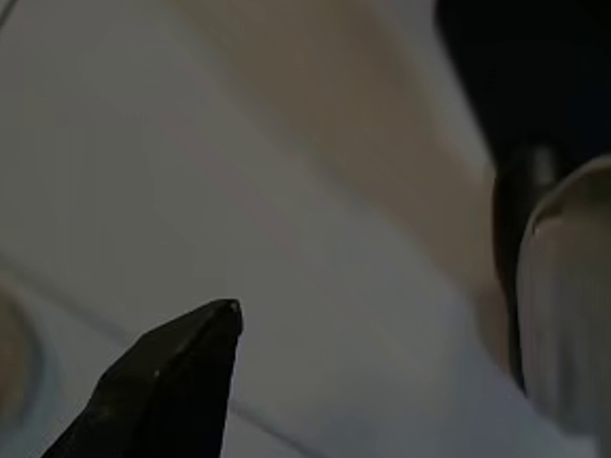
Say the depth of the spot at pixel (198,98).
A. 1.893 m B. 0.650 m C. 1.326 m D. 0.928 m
B
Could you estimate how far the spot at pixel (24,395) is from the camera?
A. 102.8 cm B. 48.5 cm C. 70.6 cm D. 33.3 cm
C
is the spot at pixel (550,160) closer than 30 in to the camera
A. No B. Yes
B
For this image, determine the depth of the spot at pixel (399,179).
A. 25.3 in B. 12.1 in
A
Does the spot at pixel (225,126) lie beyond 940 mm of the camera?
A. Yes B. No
B
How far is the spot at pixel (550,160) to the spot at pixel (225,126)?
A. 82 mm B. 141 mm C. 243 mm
C
